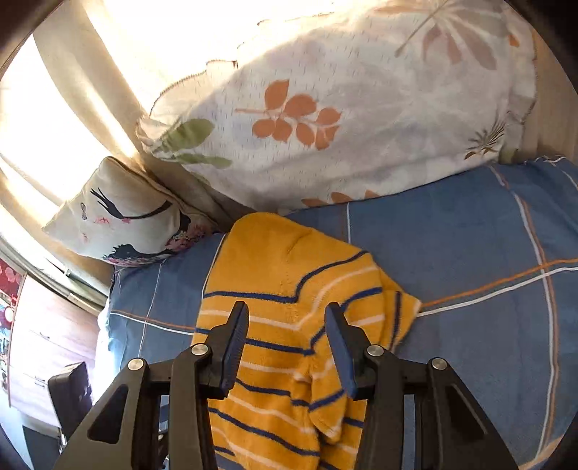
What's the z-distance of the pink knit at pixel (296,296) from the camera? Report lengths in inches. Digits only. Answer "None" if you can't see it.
None

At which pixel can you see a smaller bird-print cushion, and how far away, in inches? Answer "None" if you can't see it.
(123,217), 10.6 inches

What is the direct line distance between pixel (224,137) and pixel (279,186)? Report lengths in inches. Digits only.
3.9

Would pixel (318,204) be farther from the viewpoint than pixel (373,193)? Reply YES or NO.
YES

